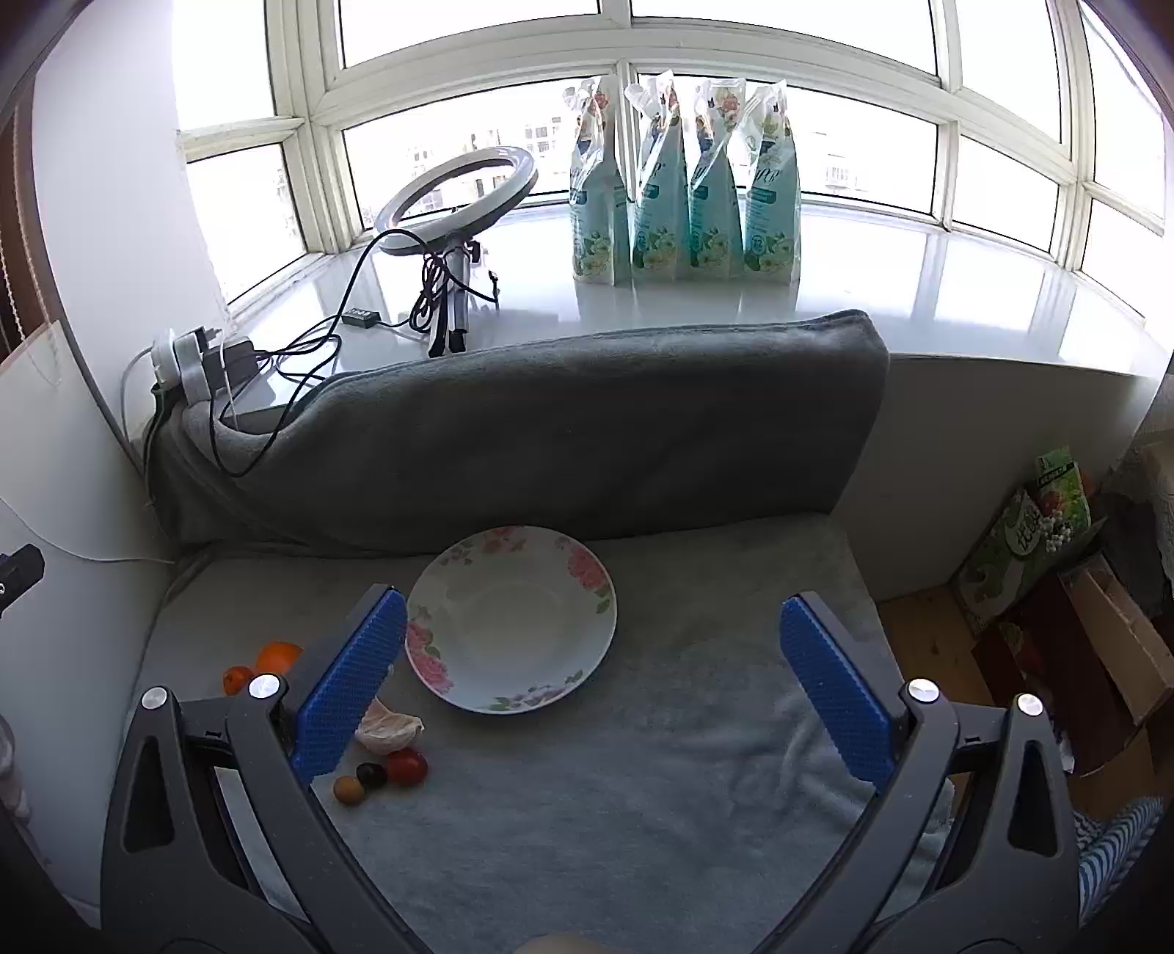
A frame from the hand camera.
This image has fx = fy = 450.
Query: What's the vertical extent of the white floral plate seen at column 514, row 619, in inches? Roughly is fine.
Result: Approximately 1 inch
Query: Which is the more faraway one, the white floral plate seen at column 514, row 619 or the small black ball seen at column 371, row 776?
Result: The white floral plate
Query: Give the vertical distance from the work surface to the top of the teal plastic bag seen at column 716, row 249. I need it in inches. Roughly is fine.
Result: Approximately 15 inches
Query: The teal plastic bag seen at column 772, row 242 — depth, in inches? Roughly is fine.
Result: Approximately 16 inches
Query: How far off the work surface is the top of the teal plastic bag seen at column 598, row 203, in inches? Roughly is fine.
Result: Approximately 15 inches
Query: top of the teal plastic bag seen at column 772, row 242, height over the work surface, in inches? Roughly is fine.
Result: Approximately 15 inches
